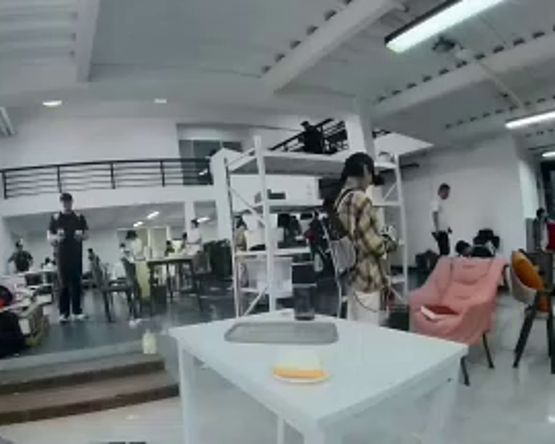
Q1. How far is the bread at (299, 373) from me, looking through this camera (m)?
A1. 0.67

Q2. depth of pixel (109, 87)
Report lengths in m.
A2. 2.54

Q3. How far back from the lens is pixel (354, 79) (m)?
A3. 3.98

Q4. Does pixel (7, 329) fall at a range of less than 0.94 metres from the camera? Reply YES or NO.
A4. NO

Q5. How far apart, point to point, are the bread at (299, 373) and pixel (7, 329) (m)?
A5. 2.67

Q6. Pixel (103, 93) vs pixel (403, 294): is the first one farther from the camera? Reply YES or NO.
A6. NO

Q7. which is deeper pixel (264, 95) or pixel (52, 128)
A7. pixel (52, 128)

